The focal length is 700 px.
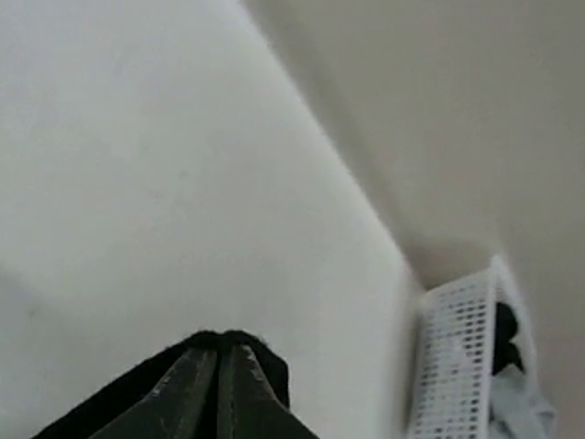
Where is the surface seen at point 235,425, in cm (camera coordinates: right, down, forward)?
(-0.8, 2.8, 9.3)

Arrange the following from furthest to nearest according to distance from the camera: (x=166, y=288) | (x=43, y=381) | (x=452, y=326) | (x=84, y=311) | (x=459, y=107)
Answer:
1. (x=452, y=326)
2. (x=459, y=107)
3. (x=166, y=288)
4. (x=84, y=311)
5. (x=43, y=381)

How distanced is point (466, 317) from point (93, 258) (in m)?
0.565

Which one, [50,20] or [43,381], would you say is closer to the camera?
[43,381]

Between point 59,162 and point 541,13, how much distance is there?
0.439m

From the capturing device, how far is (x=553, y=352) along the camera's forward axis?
104.3cm

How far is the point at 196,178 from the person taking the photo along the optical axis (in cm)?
53.4

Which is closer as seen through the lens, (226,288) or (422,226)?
(226,288)

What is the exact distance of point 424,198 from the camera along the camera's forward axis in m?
0.858

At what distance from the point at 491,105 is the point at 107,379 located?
48.4 cm

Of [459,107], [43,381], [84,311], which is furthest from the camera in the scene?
[459,107]

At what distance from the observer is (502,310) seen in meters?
0.939

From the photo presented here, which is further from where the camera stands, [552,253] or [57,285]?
[552,253]

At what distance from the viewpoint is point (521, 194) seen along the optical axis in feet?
2.683

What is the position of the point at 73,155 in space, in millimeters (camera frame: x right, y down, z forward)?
(-136, -39, 427)

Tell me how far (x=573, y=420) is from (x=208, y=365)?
96.7cm

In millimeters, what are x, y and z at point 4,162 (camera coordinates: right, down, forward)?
(-161, -32, 379)

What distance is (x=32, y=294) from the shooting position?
382mm

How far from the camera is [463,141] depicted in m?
0.768

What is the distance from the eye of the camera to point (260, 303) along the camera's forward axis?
586 millimetres

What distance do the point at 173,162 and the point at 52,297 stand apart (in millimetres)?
156

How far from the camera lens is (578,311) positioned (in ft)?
3.218

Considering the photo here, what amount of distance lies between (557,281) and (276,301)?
0.485 metres
